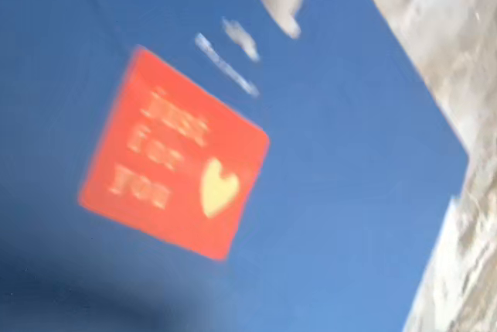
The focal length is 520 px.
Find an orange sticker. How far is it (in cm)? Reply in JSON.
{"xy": [179, 157], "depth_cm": 9.7}
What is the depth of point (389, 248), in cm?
15.5
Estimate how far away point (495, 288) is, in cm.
22.0
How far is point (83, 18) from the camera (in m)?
0.079
